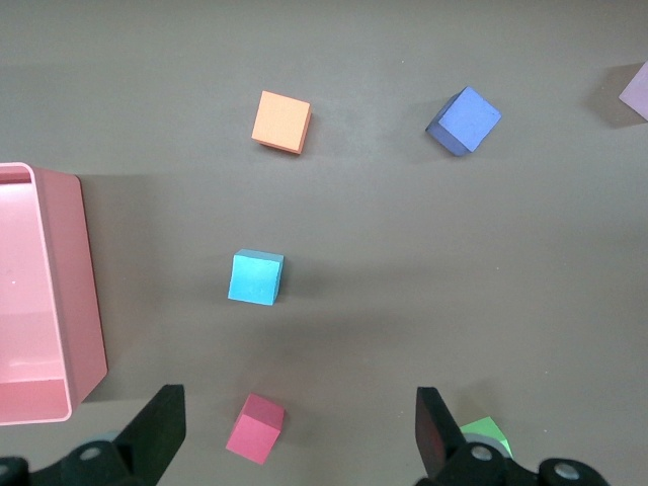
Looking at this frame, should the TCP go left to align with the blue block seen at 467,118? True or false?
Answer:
false
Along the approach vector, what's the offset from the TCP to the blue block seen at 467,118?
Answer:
13.5 in along the approach axis.
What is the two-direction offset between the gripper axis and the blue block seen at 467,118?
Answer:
Go 7.3 in to the right and 7.6 in up.
